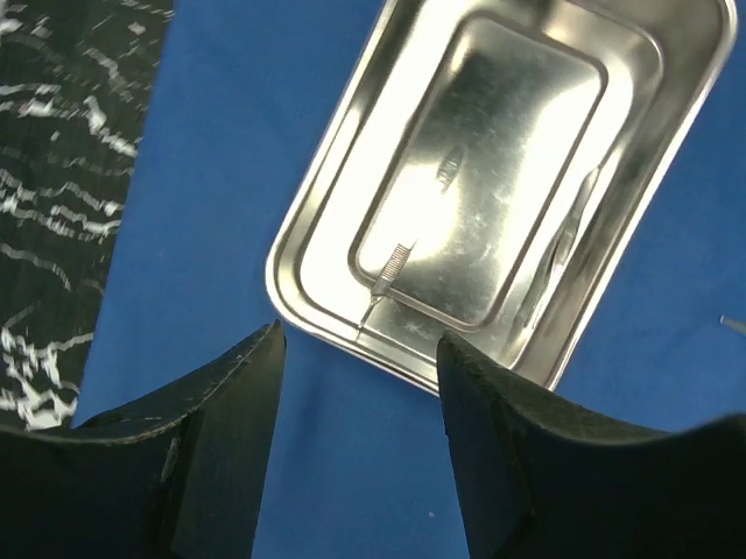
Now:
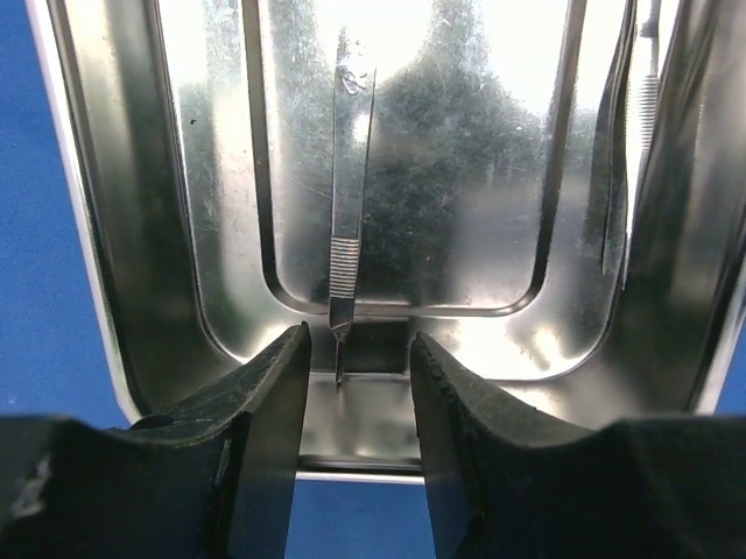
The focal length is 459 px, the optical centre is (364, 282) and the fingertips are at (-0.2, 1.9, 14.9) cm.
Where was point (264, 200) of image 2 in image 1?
[370, 211]
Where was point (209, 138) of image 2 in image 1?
[360, 168]
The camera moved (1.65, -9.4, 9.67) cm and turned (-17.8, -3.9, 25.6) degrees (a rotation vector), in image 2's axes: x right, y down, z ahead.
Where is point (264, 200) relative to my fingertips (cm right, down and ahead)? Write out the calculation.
Same point in image 1: (370, 211)
Lens distortion: small
Corrected for the turn = (370, 211) rotated by (17.8, 3.9, -25.6) degrees = (334, 55)
Shift in y = 55 - 200 = -145 px
Pixels from centre = 55 - 282 = -227 px
Depth = (focal length * move down - pixels from centre * move ahead) / shift = (459 * (-9.4) - (-227) * 9.67) / (-145) = (-4314.6 - (-2195.09)) / (-145) = -2119.51 / (-145) = 14.6 cm
Right of the camera = (x - centre x) * depth / focal length = (264 - 364) * 14.6 / 459 = -3.2 cm
Down from the camera = (y - centre y) * depth / focal length = (200 - 282) * 14.6 / 459 = -2.6 cm
From the fingertips = (right, down, depth) - fingertips = (-3.2, -2.6, 14.6) - (-0.2, 1.9, 14.9) = (-3.0, -4.5, -0.3) cm
Would closing now pinch that exact spot? no
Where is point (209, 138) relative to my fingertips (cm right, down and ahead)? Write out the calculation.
Same point in image 1: (360, 168)
Lens distortion: small
Corrected for the turn = (360, 168) rotated by (17.8, 3.9, -25.6) degrees = (302, 12)
Shift in y = 12 - 138 = -126 px
Pixels from centre = 12 - 282 = -270 px
Depth = (focal length * move down - pixels from centre * move ahead) / shift = (459 * (-9.4) - (-270) * 9.67) / (-126) = (-4314.6 - (-2610.9)) / (-126) = -1703.7 / (-126) = 13.5 cm
Right of the camera = (x - centre x) * depth / focal length = (209 - 364) * 13.5 / 459 = -4.6 cm
Down from the camera = (y - centre y) * depth / focal length = (138 - 282) * 13.5 / 459 = -4.2 cm
From the fingertips = (right, down, depth) - fingertips = (-4.6, -4.2, 13.5) - (-0.2, 1.9, 14.9) = (-4.4, -6.1, -1.4) cm
Would closing now pinch that exact spot? no
